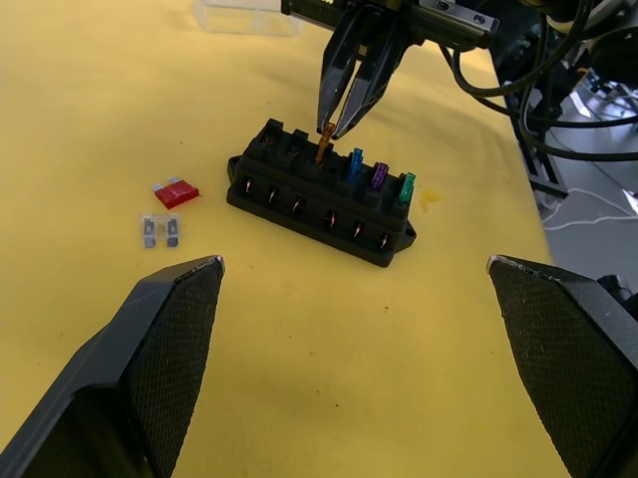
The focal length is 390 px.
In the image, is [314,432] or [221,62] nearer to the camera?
[314,432]

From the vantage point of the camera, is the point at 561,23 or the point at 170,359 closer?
the point at 170,359

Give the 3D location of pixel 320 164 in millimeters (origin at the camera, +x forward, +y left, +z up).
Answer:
(204, -2, 36)

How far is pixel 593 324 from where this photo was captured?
64 mm

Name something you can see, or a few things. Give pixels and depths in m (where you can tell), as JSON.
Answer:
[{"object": "red fuse", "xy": [174, 192], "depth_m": 0.205}, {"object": "clear cover", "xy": [244, 15]}, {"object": "tan fuse", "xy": [324, 145], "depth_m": 0.201}, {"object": "grey fuse", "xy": [160, 231], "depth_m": 0.195}]

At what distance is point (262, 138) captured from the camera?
210 millimetres

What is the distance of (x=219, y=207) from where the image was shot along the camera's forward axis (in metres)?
0.215

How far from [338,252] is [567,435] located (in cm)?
15.0

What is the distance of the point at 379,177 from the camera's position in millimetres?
202

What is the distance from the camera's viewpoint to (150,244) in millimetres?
186

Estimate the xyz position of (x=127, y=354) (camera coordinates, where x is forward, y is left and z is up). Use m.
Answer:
(0.059, 0.028, -0.018)

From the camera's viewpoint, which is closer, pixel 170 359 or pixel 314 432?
pixel 170 359

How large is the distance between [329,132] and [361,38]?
62mm

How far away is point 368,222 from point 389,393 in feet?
0.266

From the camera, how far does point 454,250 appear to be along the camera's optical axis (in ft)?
0.776

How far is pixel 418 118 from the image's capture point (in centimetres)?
33.3

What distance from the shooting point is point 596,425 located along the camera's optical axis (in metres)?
0.063
